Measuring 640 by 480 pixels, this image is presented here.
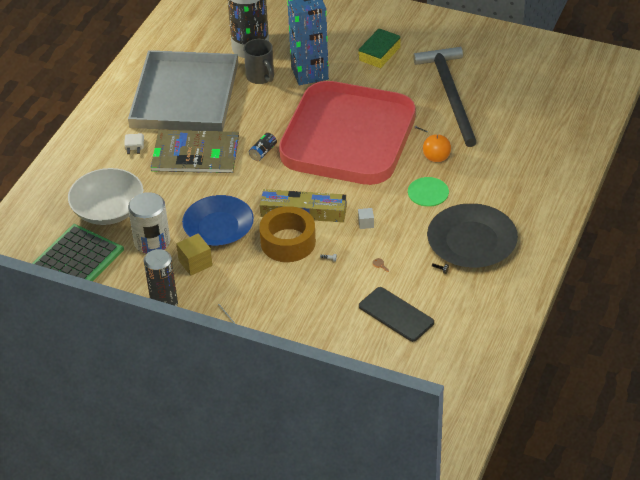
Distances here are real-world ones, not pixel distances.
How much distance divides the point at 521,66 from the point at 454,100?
217mm

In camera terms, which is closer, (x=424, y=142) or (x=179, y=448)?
(x=179, y=448)

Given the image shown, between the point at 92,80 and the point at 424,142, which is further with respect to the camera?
the point at 92,80

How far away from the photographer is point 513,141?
3.283 metres

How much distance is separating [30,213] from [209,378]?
1.031 meters

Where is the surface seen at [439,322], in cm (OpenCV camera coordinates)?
(23.0, 15.9, 292.5)

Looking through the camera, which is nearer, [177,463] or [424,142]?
[177,463]

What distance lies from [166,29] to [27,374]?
52.62 inches

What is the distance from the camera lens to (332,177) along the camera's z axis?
3217 millimetres

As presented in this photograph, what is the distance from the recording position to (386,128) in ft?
10.896

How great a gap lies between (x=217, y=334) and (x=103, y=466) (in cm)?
51.5

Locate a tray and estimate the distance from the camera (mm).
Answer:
[348,132], 3316 mm

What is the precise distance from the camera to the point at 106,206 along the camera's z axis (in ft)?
10.418

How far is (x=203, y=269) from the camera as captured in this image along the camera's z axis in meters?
3.042

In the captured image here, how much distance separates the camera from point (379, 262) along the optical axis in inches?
119.57

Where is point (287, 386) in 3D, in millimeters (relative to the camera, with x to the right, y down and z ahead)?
(-47, 214, 2214)

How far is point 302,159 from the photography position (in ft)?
10.694

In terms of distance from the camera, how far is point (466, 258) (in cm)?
303.4

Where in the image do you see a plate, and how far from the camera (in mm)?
(218, 219), 3137 mm
